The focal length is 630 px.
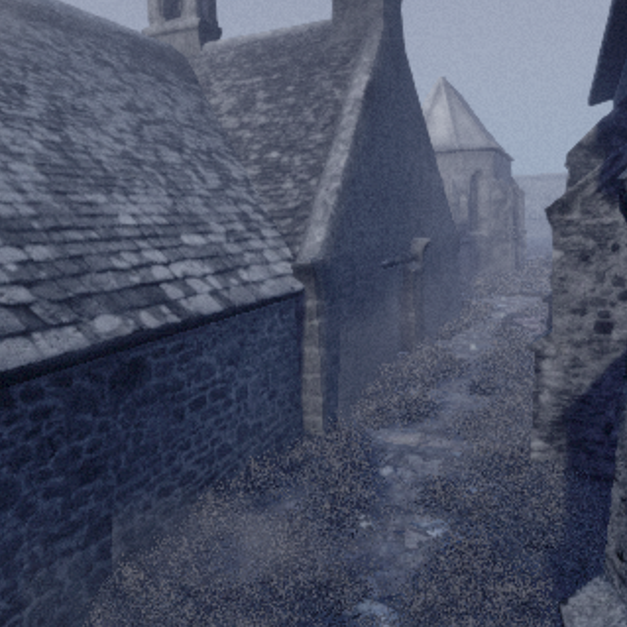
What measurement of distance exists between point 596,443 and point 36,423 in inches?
280

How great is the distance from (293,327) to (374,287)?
13.1 feet

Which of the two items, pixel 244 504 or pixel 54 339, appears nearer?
pixel 54 339

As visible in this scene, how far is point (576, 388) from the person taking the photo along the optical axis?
8.65 metres

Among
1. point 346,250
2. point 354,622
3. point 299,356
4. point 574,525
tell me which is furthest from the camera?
point 346,250

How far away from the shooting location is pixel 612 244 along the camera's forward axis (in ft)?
27.0

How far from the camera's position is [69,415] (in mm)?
5985

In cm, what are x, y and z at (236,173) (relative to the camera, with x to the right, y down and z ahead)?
(-159, -287, 1299)

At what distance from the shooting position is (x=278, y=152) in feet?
44.7

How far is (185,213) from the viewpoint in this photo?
982 centimetres

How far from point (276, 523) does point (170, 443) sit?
5.25 feet

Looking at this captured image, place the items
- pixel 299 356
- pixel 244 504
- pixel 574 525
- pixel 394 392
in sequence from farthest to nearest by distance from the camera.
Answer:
1. pixel 394 392
2. pixel 299 356
3. pixel 244 504
4. pixel 574 525

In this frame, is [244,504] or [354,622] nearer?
[354,622]

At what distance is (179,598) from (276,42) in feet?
48.3

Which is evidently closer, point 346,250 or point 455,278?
point 346,250

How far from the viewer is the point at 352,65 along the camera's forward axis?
14.9 m

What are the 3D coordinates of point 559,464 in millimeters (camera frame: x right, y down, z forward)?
(3369, 2086, 8687)

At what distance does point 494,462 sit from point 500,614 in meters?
3.87

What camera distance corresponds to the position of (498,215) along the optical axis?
3804 centimetres

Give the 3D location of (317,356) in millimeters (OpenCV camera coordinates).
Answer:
(56, 751, 10836)

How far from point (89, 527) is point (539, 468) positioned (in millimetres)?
5916

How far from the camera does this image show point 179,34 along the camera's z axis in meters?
18.2

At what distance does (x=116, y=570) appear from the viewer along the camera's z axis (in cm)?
659
